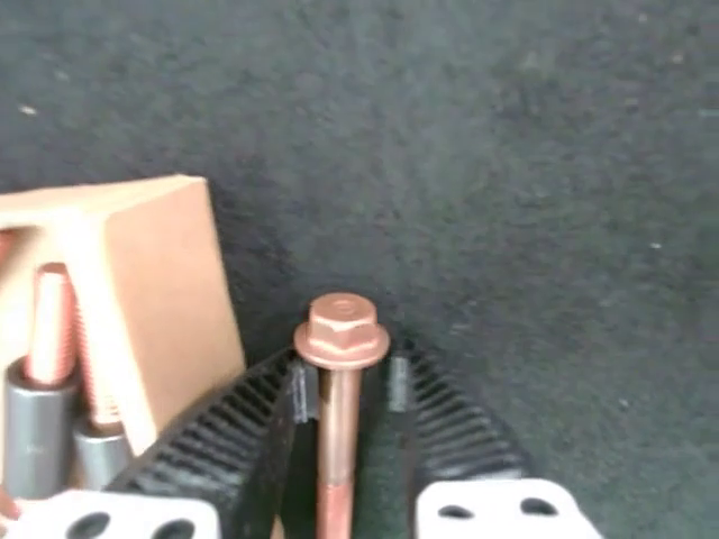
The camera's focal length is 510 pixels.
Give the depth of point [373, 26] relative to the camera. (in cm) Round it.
10 cm
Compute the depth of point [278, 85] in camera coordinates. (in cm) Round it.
11 cm
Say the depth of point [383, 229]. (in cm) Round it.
12 cm
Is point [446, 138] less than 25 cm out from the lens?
yes
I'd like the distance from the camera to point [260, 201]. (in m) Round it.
0.12 m
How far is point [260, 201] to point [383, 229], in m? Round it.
0.03 m
